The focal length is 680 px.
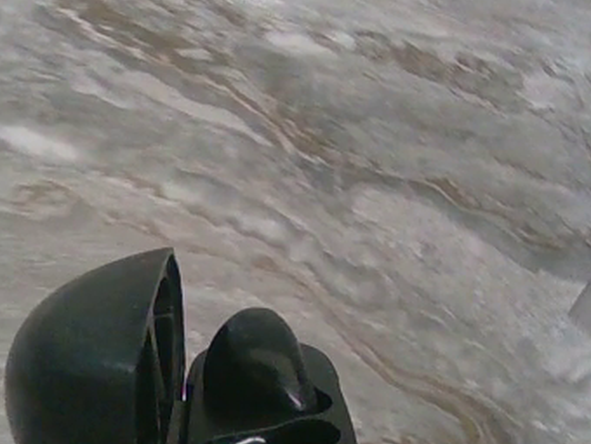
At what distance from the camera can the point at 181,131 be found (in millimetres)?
290

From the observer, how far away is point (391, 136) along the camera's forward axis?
13.83 inches

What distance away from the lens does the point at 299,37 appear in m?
0.365

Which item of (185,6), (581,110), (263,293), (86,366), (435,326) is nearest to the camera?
(86,366)

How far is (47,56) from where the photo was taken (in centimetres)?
28.2

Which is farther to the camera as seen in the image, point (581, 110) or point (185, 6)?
point (581, 110)

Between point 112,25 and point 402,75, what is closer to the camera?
point 112,25

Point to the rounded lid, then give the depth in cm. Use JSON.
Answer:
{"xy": [91, 390], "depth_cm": 6.4}

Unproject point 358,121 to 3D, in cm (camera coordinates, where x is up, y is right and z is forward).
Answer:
(4.9, 3.1, 34.6)

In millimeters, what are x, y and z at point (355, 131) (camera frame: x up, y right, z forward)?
(43, 29, 341)

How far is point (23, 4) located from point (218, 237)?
13.4 centimetres

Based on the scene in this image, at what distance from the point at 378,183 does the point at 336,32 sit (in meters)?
0.102

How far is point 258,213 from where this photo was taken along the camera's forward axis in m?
0.283

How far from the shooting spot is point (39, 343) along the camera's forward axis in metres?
0.068

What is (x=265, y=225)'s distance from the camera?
28.1cm

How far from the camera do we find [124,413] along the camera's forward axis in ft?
0.207

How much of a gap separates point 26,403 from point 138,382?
0.012 meters

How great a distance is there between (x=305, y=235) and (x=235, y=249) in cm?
3.4
